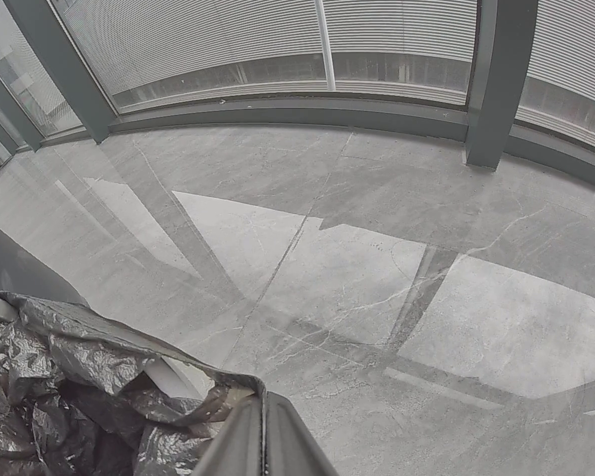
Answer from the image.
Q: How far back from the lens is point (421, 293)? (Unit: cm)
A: Roughly 34.3 centimeters from the viewpoint.
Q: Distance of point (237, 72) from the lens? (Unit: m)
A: It's roughly 0.721 meters from the lens.
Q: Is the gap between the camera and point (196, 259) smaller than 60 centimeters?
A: yes
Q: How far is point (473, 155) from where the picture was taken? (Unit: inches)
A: The depth is 18.7 inches.
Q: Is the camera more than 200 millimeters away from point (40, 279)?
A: yes
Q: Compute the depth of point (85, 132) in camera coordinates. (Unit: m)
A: 1.140 meters.
